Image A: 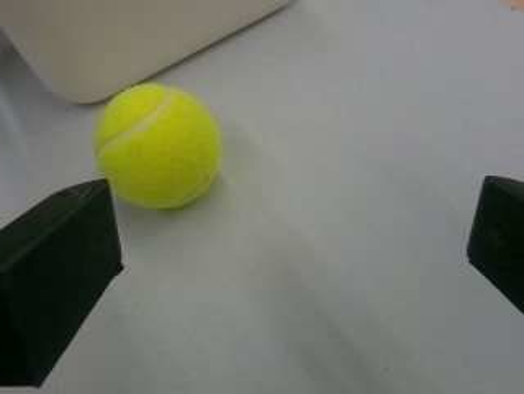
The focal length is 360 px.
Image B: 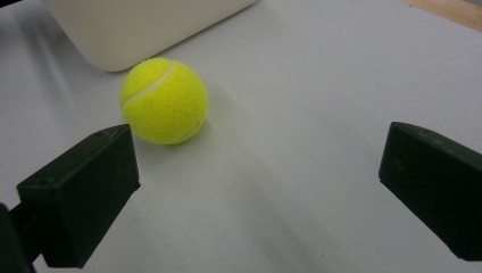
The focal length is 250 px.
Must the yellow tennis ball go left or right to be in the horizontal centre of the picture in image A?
right
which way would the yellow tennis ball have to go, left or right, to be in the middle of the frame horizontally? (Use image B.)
right
